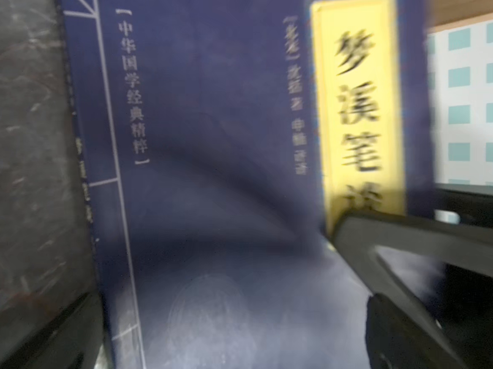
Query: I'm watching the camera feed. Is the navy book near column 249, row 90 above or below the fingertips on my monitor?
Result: above
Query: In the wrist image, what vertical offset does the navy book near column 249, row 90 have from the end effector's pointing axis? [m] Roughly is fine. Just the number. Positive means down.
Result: -0.06
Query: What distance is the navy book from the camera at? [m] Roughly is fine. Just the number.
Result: 0.11
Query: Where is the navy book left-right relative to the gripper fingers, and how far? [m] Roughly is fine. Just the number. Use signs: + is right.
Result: 0.01
